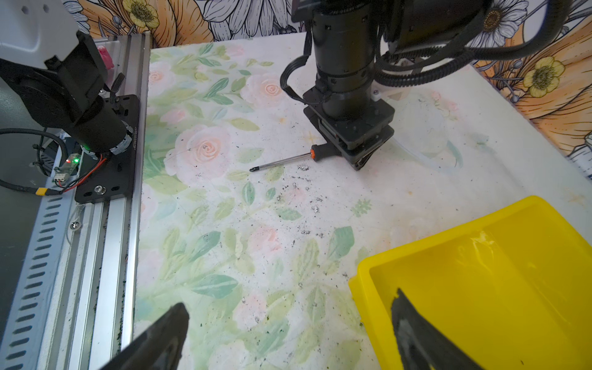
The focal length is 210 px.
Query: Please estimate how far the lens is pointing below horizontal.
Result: 59 degrees
